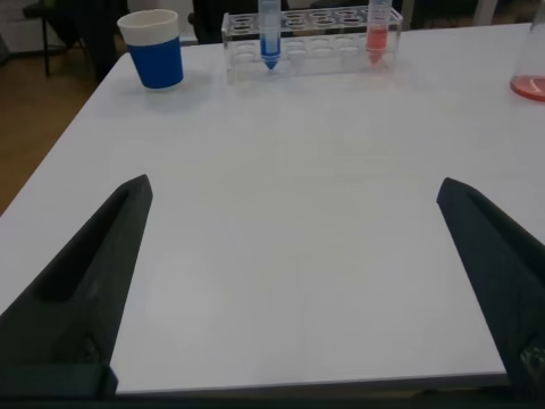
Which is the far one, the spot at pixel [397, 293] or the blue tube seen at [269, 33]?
The blue tube seen at [269, 33] is deeper.
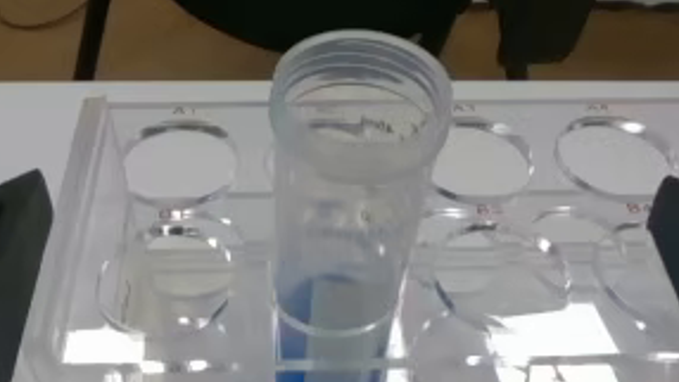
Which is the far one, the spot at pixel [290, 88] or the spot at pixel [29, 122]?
The spot at pixel [29, 122] is deeper.
